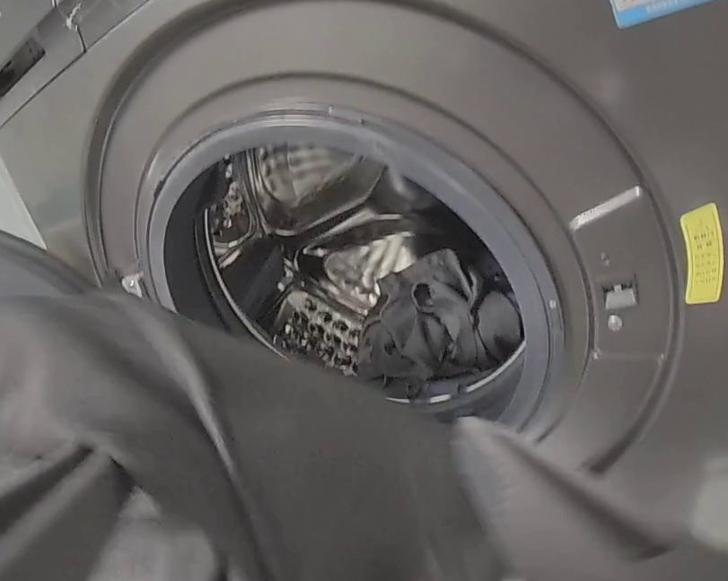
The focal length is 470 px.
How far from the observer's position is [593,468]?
328 millimetres

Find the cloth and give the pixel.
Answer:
[242, 500]

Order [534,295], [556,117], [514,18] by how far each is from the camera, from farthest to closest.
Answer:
[534,295] > [556,117] > [514,18]

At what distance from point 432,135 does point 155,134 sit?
0.200 metres

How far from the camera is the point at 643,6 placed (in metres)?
0.164

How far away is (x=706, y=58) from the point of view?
16.8cm

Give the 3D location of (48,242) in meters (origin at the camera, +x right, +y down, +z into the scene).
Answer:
(-0.330, -0.038, 0.423)

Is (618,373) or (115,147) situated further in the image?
(115,147)

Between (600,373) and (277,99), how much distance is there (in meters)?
0.259

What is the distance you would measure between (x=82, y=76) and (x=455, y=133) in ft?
0.897

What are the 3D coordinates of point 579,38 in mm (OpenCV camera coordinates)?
(101, -108, 182)

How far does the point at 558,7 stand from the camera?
176mm

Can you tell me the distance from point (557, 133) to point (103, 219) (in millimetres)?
366

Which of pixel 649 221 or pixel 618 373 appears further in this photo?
pixel 618 373

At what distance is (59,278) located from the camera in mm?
360

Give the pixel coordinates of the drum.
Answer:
(368, 285)

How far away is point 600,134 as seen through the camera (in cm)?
20.6

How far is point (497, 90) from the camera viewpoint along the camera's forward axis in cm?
21.2

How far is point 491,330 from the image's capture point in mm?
441
